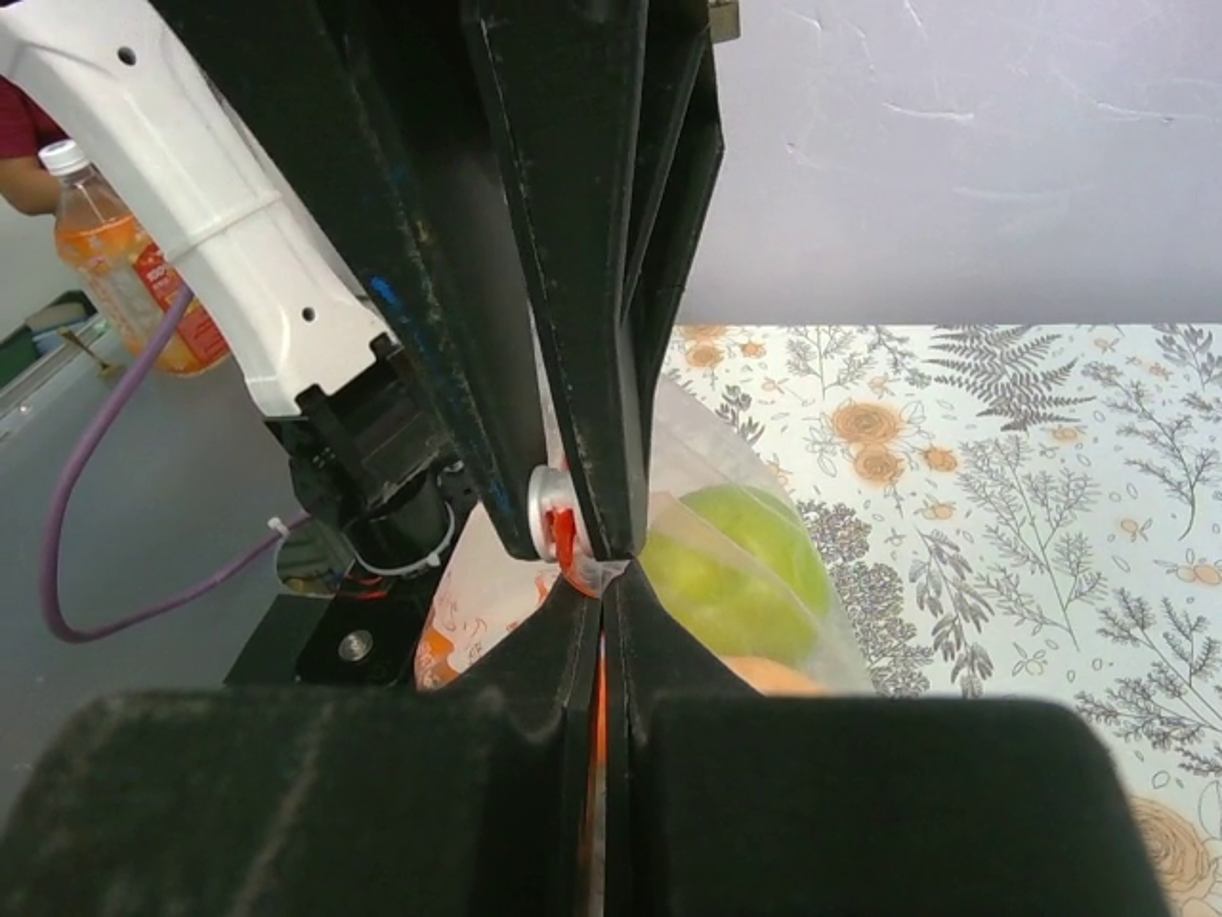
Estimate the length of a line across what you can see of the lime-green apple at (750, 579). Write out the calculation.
Actual size ~ 6.4 cm
Endpoints: (675, 504), (814, 643)
Size in pixels = sqrt((814 - 675)**2 + (643 - 504)**2) = 197 px
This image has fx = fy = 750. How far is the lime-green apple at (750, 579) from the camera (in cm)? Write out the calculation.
Distance from the camera = focal length * actual size / size in pixels = 750 * 6.4 / 197 = 24.4 cm
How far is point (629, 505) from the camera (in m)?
0.110
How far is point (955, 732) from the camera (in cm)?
3.3
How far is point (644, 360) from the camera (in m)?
0.125
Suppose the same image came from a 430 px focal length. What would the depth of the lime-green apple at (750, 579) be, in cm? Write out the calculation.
Distance from the camera = focal length * actual size / size in pixels = 430 * 6.4 / 197 = 14.0 cm
